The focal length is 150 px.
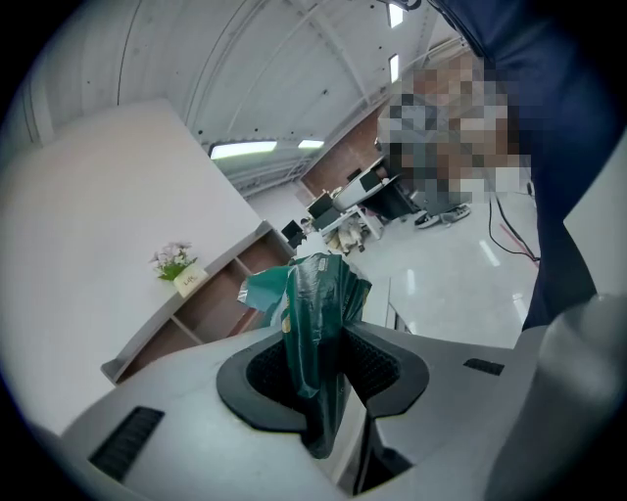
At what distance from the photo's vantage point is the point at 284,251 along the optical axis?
0.80 metres

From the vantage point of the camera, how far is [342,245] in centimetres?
313.6

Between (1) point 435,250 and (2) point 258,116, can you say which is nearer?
(1) point 435,250

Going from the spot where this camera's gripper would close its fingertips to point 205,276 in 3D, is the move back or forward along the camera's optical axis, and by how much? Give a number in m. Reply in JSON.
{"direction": "forward", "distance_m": 0.348}

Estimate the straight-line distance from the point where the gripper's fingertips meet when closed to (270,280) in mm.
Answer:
58

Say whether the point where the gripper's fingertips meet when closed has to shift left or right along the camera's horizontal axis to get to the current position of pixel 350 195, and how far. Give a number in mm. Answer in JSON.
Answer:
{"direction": "right", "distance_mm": 36}

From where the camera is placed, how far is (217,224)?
0.65m

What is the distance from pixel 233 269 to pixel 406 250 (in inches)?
78.98

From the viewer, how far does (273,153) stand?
9.206 ft

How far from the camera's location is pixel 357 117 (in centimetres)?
329.4

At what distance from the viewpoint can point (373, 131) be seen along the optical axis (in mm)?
3363

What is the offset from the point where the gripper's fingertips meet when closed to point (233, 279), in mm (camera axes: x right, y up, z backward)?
(-395, -90, -518)

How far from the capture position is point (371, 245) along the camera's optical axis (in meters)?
2.59

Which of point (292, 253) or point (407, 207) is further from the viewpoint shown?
point (292, 253)

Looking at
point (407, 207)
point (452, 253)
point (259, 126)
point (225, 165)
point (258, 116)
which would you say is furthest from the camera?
point (225, 165)

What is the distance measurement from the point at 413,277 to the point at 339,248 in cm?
197.9

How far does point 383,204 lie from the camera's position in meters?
0.20

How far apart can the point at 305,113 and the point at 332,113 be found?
986 mm

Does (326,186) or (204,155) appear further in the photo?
(326,186)

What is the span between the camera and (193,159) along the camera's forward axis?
25.76 inches

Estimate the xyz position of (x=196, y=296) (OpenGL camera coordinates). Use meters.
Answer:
(-0.491, -0.193, -0.490)

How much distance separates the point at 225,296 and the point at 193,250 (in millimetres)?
245

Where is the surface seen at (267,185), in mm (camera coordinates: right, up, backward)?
(-1219, 1587, -3427)

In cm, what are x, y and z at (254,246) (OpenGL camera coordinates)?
(-33.7, 1.4, -76.1)

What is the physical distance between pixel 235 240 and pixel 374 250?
2.20 m

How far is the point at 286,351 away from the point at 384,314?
0.61m

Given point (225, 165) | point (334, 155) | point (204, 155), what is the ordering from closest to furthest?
1. point (204, 155)
2. point (225, 165)
3. point (334, 155)
